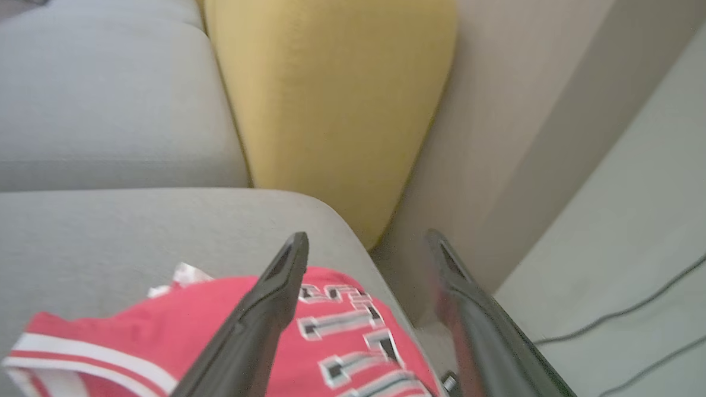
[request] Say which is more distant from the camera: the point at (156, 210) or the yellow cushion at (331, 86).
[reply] The yellow cushion at (331, 86).
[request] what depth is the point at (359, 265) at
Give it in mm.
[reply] 338 mm.
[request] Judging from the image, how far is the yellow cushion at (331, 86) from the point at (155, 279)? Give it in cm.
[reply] 32.4 cm.
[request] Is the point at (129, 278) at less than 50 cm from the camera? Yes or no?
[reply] Yes.
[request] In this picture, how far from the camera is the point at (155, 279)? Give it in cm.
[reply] 24.6 cm.
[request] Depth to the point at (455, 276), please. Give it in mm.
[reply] 82 mm.
